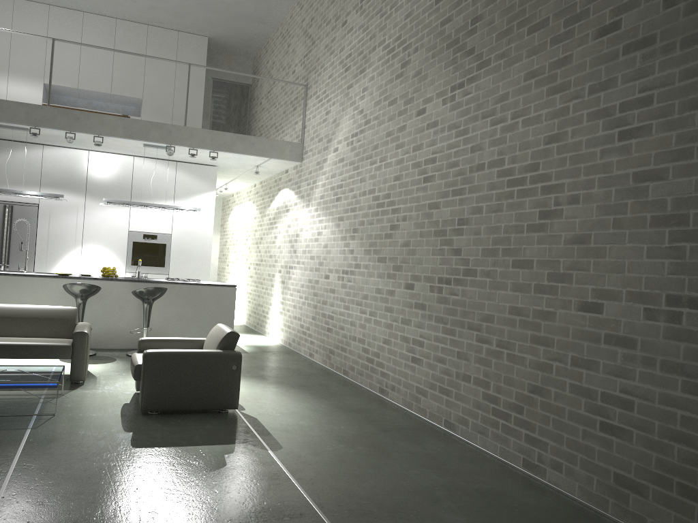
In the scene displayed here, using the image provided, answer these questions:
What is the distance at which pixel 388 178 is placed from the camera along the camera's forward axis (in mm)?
6666

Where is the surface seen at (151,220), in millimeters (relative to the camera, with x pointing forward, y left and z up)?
(10310, 3366, 692)

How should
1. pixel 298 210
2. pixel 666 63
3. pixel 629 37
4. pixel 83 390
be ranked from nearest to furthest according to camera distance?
pixel 666 63
pixel 629 37
pixel 83 390
pixel 298 210

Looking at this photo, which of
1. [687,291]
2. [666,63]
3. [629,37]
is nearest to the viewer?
[687,291]

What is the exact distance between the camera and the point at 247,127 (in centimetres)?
1390

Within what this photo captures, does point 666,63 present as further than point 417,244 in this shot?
No

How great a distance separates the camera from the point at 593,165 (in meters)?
3.83

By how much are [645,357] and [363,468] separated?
1918mm

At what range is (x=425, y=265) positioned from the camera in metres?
5.75

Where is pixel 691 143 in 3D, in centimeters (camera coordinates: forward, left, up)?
(319, -181, 62)

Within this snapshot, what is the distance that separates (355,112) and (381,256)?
2.13 metres

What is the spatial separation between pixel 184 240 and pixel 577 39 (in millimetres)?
7906

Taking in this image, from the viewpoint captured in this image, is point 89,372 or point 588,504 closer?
point 588,504

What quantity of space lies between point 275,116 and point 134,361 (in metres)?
7.32

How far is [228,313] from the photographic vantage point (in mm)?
8924

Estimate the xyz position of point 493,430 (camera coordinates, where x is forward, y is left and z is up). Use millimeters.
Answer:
(4609, -1099, -1286)

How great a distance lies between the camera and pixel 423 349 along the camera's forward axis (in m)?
5.68

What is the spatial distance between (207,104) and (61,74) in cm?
302

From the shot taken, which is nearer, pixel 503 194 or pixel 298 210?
pixel 503 194

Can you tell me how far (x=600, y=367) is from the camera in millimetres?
3667

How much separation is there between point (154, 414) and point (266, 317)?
6104 mm

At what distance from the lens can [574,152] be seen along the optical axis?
3993mm

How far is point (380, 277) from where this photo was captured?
22.0 ft
